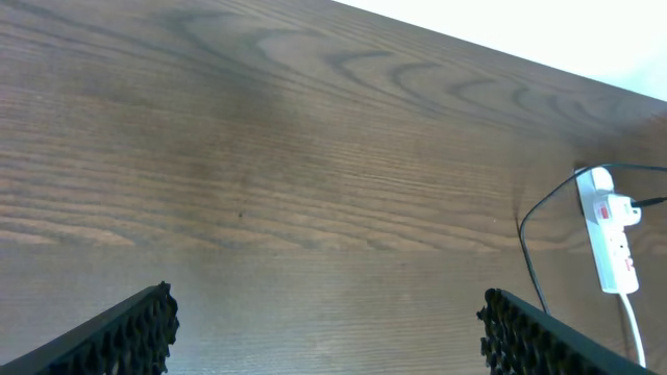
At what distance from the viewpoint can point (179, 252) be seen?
0.324 metres

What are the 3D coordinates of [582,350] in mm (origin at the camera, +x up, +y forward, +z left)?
(-31, 64, -47)

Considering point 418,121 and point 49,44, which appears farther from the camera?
point 418,121

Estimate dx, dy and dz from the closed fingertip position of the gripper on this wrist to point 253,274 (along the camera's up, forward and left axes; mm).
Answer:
(-54, 249, 83)

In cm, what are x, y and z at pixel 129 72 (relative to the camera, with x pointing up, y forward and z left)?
(12.1, 35.0, 21.6)

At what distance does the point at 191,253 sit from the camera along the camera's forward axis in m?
0.328

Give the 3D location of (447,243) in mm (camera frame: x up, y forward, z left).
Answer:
(-73, 446, -147)

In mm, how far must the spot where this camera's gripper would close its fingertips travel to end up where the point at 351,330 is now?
298

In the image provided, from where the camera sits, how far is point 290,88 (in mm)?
417

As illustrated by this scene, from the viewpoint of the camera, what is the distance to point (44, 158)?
30.3 centimetres

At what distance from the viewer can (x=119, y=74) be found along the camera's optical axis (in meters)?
0.346

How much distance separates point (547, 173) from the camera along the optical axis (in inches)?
22.06

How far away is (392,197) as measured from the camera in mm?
432

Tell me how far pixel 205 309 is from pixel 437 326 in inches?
10.46

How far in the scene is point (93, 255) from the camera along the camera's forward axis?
0.976ft

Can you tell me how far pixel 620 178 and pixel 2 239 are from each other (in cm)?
89.8

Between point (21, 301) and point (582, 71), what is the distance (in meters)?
0.910

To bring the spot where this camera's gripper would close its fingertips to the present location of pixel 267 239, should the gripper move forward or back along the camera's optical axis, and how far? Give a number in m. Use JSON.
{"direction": "forward", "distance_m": 0.264}

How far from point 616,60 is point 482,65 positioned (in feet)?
0.989

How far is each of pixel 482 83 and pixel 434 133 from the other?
0.508 ft

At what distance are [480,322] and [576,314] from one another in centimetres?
18.7

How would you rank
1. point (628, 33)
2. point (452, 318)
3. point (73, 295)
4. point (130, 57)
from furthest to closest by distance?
point (628, 33) > point (452, 318) > point (130, 57) > point (73, 295)

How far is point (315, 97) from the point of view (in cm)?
42.7

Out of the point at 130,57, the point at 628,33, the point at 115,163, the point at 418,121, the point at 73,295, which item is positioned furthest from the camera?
the point at 628,33

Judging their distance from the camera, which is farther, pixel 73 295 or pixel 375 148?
pixel 375 148

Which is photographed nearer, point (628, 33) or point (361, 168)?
point (361, 168)

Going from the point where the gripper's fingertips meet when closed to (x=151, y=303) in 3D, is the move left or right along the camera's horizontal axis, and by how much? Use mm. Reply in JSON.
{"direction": "left", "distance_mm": 48}
